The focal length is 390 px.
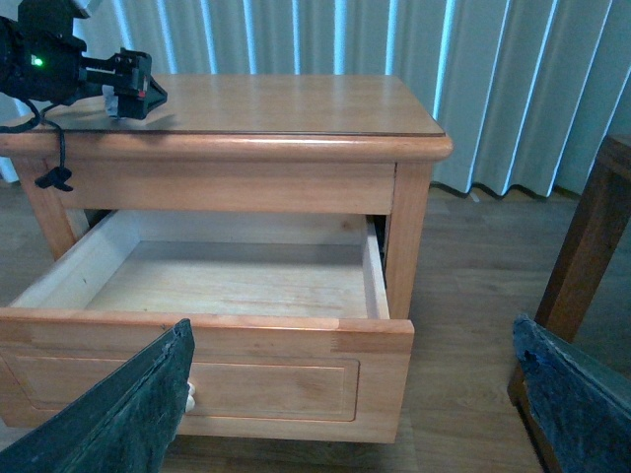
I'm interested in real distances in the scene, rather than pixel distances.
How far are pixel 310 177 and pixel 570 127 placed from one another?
1.203 metres

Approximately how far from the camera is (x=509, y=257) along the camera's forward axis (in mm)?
1083

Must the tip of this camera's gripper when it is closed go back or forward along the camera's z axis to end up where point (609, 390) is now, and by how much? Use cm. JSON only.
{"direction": "back", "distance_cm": 2.7}

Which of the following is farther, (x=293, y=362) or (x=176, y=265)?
(x=176, y=265)

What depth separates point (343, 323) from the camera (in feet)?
0.956

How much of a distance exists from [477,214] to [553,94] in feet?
1.447

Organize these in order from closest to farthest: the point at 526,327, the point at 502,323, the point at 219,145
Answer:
the point at 526,327 < the point at 219,145 < the point at 502,323

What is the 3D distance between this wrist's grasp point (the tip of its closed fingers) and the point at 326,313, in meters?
0.361

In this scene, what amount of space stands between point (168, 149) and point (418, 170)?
25.6 centimetres

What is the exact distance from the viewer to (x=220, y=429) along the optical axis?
354mm

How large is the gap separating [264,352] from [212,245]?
1.029 feet

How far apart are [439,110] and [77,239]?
46.23 inches

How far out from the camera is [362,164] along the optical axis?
15.87 inches

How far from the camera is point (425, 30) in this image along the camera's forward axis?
1175mm

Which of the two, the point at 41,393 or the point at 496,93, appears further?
the point at 496,93

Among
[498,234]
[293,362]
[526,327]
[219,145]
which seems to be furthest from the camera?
[498,234]

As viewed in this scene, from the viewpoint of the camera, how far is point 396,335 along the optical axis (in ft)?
0.942

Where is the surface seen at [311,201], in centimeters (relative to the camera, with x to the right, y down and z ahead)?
(-0.5, -4.3, 42.8)

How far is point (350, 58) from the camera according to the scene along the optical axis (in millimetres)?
1238

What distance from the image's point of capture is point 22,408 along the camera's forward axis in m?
0.354

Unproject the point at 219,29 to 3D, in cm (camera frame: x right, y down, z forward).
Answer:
(-30.4, -66.7, 122.3)

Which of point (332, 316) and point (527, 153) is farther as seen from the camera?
point (527, 153)

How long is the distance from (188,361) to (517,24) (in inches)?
55.45

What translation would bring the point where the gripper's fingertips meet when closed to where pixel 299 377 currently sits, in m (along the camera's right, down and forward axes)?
(-0.021, 0.087, 0.214)

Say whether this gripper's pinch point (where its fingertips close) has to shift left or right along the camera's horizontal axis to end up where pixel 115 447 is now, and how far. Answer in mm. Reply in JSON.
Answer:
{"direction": "left", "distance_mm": 42}

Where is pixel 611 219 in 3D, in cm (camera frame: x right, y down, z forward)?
(38.4, -2.9, 50.5)

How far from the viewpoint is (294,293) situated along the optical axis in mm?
489
